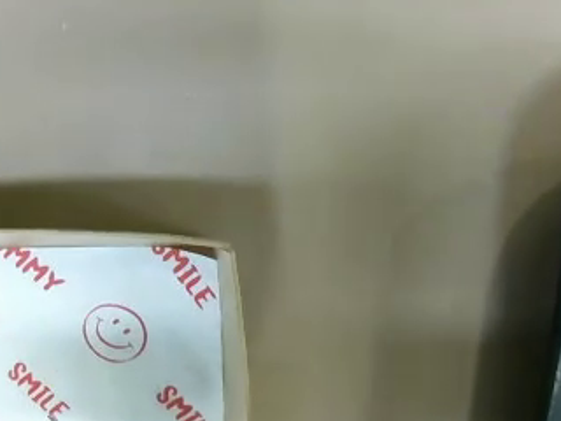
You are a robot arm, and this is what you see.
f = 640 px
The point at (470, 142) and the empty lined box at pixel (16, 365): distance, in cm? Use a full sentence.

Going straight from the point at (470, 142) to the empty lined box at pixel (16, 365) covers 13.9 cm.

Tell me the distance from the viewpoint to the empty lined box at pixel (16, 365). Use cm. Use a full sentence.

The empty lined box at pixel (16, 365) has a depth from the camera of 16.9 cm.

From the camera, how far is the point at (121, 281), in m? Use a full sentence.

In this image, the depth of the point at (121, 281) is roughly 0.161 m.

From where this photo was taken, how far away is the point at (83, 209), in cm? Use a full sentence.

Relative to the camera, the point at (83, 209) sits at a depth of 15.8 cm.

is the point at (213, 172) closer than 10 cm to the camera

No

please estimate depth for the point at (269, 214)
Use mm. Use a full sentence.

The point at (269, 214) has a depth from the camera of 157 mm.

